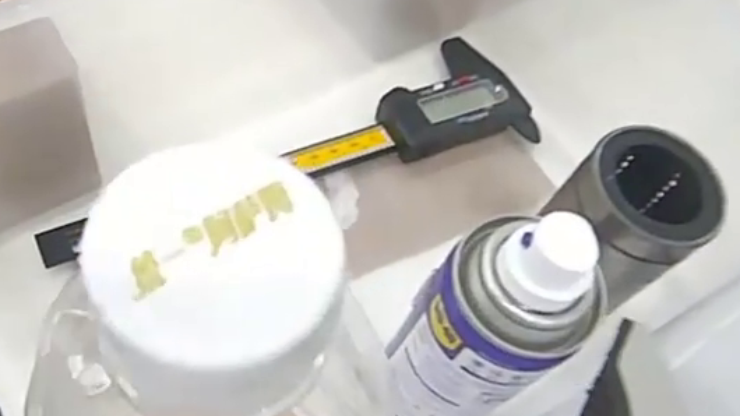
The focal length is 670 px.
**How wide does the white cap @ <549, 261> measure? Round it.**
1 inch

